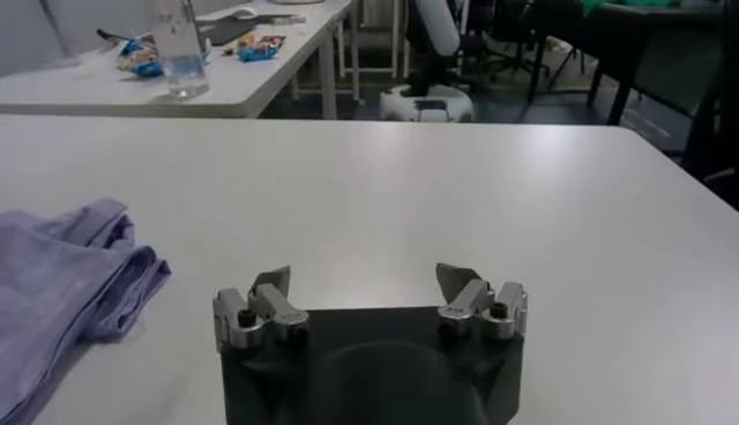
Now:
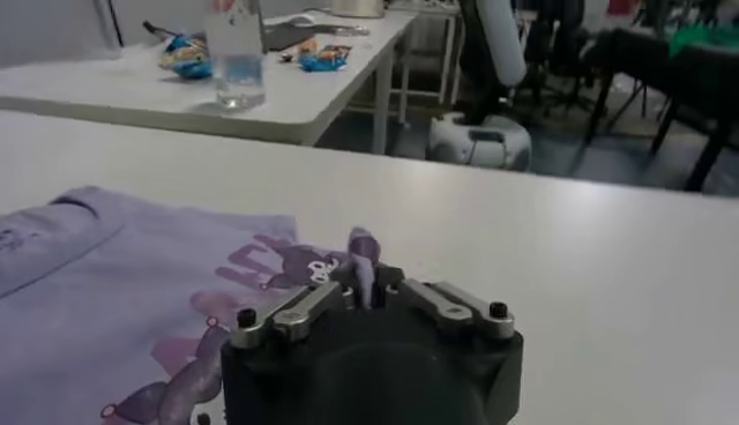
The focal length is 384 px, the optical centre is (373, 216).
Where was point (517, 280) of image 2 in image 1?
[362, 179]
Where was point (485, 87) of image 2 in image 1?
[426, 58]
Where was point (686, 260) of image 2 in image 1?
[472, 160]
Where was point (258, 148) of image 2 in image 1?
[204, 123]
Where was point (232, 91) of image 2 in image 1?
[182, 84]
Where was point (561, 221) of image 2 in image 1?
[404, 147]
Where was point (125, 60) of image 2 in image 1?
[85, 66]
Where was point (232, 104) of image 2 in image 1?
[183, 94]
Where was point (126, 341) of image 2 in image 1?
[132, 226]
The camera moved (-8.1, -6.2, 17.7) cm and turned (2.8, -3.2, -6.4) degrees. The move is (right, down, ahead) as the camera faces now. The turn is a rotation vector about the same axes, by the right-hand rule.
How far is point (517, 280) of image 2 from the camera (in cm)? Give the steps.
In image 1: (362, 179)
Lens distortion: small
Corrected for the turn = (362, 179) rotated by (-2.8, 3.2, 6.4) degrees = (387, 198)
Shift in x = 387 - 517 = -130 px
Pixels from centre = 387 - 373 = 14 px
Depth = (focal length * move right - pixels from centre * move ahead) / shift = (384 * (-8.1) - 14 * 17.7) / (-130) = (-3110.4 - 247.8) / (-130) = -3358.2 / (-130) = 25.8 cm
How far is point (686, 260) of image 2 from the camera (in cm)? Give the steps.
In image 1: (472, 160)
Lens distortion: small
Corrected for the turn = (472, 160) rotated by (-2.8, 3.2, 6.4) degrees = (499, 191)
Shift in x = 499 - 686 = -187 px
Pixels from centre = 499 - 373 = 126 px
Depth = (focal length * move right - pixels from centre * move ahead) / shift = (384 * (-8.1) - 126 * 17.7) / (-187) = (-3110.4 - 2230.2) / (-187) = -5340.6 / (-187) = 28.6 cm
